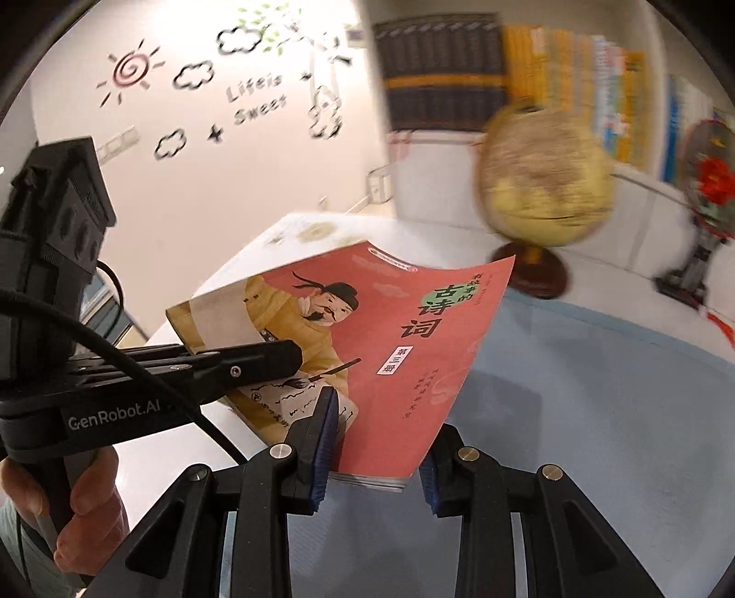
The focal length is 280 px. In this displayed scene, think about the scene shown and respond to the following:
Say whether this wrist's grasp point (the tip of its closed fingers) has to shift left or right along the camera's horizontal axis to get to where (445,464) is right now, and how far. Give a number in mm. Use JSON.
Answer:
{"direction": "right", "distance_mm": 21}

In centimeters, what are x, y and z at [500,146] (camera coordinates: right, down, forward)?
(13.3, -17.9, 22.2)

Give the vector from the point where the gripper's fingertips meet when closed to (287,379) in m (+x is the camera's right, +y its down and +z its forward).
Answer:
(-0.042, -0.008, 0.007)

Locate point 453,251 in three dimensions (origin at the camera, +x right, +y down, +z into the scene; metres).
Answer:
(0.136, -0.116, 0.431)

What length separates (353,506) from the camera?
197 mm

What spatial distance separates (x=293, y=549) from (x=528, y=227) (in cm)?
38.1

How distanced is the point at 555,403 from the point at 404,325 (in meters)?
0.19

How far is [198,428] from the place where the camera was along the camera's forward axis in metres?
0.28

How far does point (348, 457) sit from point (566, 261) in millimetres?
462

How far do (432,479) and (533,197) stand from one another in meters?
0.27

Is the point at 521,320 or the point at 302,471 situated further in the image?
the point at 521,320

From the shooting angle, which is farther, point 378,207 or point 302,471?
point 378,207

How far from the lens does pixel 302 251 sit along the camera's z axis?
0.51 meters

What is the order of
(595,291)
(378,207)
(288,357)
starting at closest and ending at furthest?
(288,357), (595,291), (378,207)

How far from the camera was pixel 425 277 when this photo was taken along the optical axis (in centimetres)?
21.1

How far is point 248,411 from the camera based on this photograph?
117 mm

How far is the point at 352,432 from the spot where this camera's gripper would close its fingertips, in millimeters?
27

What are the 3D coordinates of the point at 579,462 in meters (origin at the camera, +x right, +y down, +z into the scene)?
(0.188, 0.124, 0.177)

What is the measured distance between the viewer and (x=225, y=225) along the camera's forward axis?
1.18 meters

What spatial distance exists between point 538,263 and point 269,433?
40.0 centimetres

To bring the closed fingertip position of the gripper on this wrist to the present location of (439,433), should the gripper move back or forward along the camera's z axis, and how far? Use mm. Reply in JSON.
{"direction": "back", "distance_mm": 42}

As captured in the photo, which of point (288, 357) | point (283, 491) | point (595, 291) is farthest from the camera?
point (595, 291)

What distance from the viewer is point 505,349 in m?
0.28

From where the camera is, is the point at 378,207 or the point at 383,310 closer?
the point at 383,310

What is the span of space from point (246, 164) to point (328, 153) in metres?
0.67

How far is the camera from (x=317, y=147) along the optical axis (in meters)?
1.53

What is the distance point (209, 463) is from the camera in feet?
0.79
